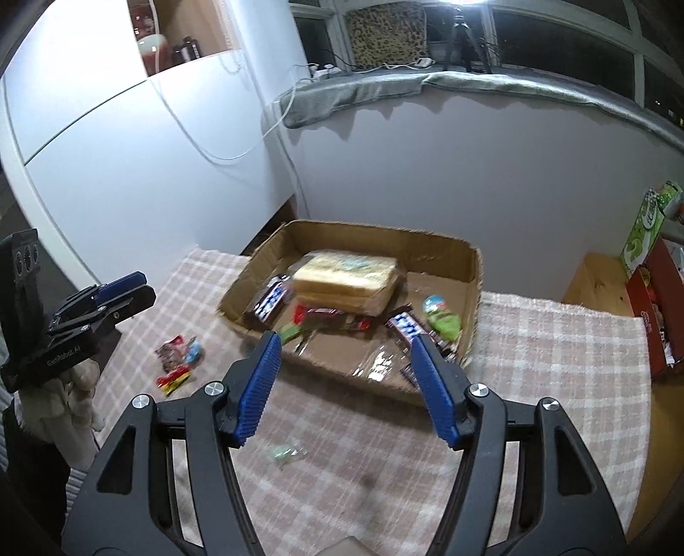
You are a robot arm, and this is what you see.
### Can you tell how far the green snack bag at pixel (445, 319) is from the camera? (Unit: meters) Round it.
roughly 0.24 metres

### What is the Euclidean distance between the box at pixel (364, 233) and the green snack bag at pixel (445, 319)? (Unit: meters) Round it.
roughly 0.14 metres

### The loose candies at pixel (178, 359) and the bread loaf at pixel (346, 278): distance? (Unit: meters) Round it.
roughly 0.24 metres

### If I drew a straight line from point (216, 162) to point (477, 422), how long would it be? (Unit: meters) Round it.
roughly 0.67 metres

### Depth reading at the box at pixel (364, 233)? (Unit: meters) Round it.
roughly 0.31 metres

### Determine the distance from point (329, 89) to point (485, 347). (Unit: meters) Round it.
roughly 0.64 metres

